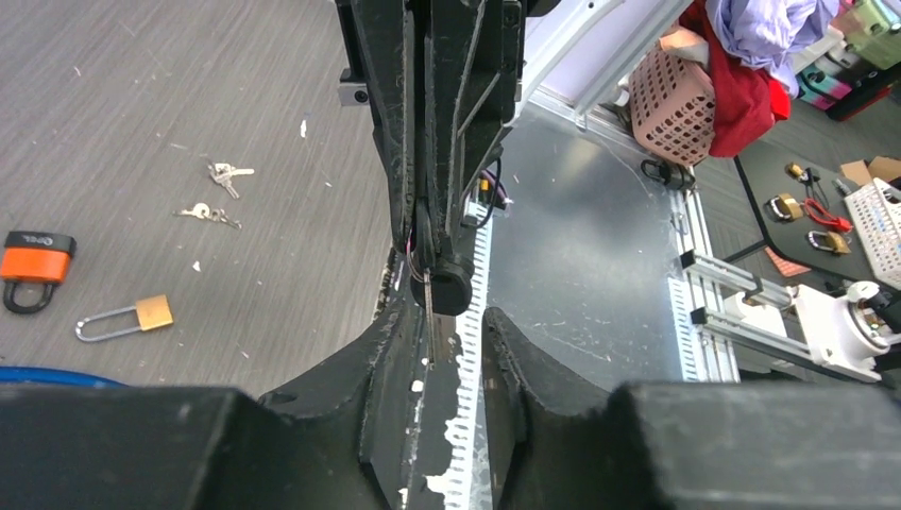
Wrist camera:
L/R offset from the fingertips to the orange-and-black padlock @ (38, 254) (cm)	left by 36
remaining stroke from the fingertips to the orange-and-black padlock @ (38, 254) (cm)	18
